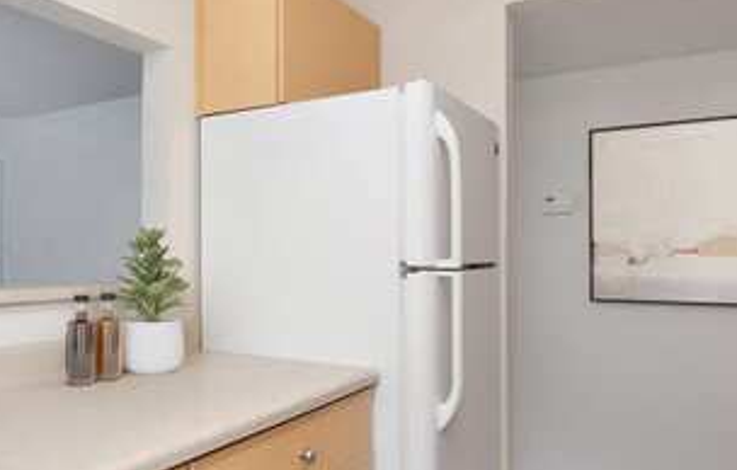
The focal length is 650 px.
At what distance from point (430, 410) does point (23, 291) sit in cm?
108

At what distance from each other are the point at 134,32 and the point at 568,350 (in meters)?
2.64

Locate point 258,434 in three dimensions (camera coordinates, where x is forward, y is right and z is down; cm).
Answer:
(127, -23, 40)

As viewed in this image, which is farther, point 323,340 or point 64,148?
point 64,148

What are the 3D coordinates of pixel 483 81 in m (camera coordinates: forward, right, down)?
(2.51, 0.38, -0.55)

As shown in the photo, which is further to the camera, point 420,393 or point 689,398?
point 689,398

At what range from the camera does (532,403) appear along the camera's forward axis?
3.58m

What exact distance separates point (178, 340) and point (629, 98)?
2.62 m

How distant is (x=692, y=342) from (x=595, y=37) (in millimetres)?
1451

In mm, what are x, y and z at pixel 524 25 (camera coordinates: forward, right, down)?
(2859, 582, -838)

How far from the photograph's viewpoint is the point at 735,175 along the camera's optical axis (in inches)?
130

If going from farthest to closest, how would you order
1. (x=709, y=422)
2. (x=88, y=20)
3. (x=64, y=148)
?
(x=64, y=148)
(x=709, y=422)
(x=88, y=20)

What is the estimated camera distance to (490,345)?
2.25 metres

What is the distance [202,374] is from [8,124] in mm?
4811

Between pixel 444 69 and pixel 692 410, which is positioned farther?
pixel 692 410

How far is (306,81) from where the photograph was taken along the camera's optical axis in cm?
208

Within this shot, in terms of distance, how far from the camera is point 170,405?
4.27ft

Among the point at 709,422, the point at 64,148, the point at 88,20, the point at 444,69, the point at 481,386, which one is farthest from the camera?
the point at 64,148

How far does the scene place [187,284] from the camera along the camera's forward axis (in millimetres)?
1918

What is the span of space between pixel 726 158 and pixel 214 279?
8.05 ft

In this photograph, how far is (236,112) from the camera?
199cm

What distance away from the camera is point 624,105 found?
3475 millimetres

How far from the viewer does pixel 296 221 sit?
186cm
